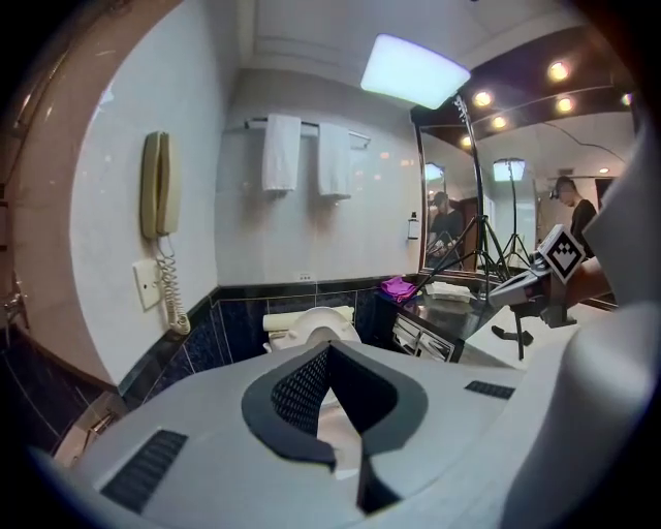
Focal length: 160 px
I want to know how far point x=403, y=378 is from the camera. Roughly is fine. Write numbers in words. Six centimetres.
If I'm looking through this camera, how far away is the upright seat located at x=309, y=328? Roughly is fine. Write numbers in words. Fifty-five centimetres.
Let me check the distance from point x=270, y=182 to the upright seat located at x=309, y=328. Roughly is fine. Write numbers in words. Fifty-seven centimetres.
